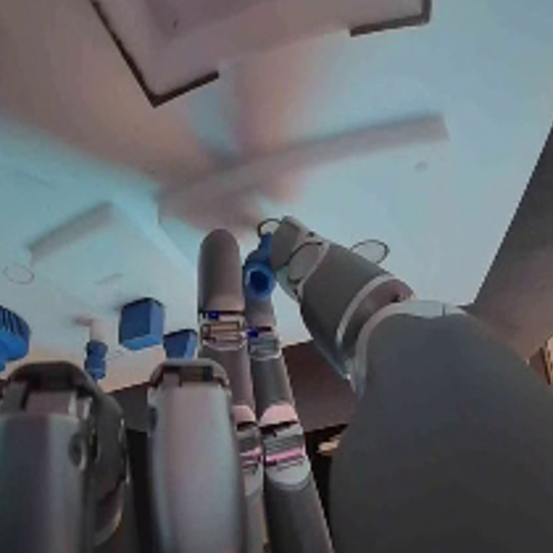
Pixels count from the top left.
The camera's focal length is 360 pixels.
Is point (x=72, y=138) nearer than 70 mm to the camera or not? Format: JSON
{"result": false}
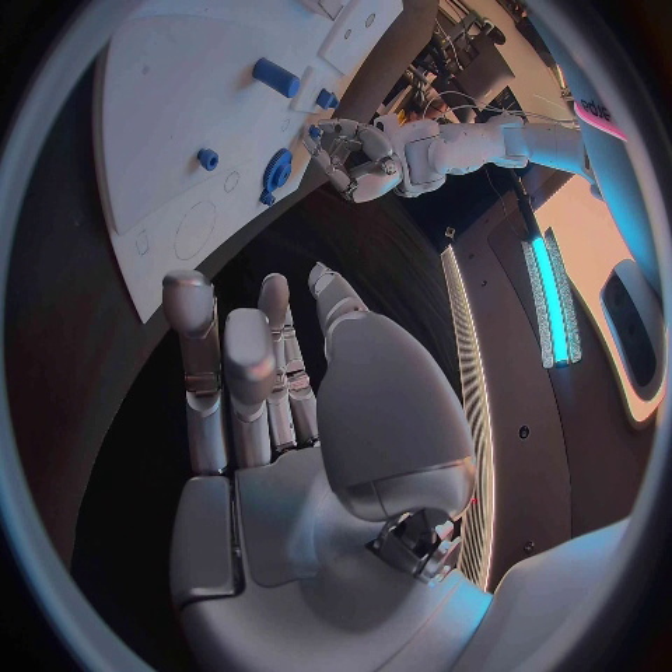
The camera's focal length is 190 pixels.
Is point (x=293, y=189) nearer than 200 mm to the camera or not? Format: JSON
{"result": false}
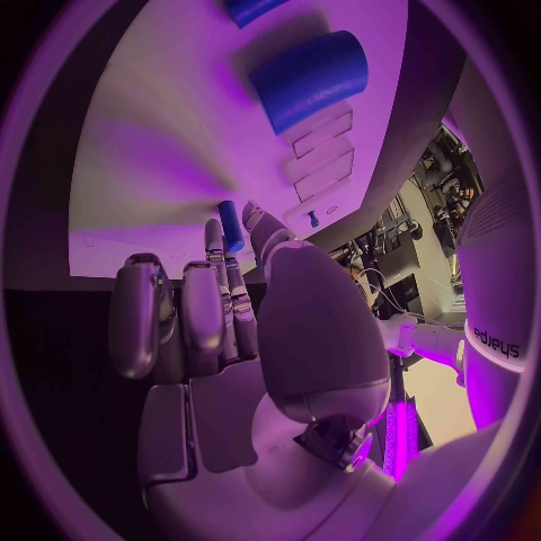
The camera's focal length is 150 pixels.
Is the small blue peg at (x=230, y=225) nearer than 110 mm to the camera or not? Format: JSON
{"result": false}
